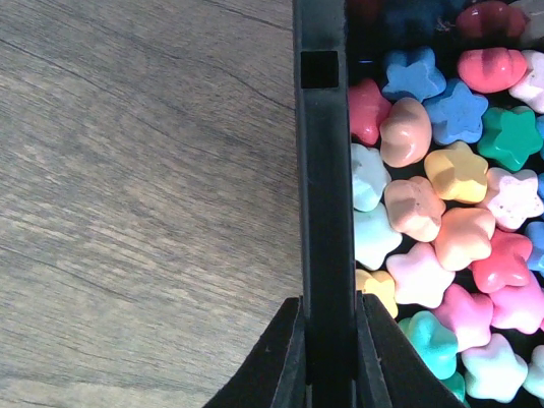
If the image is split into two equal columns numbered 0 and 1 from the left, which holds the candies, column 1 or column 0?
column 1
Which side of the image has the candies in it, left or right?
right
